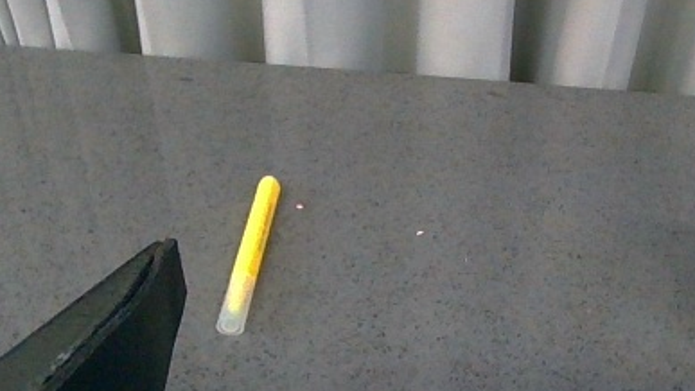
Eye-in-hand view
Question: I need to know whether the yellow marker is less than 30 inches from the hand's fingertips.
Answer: yes

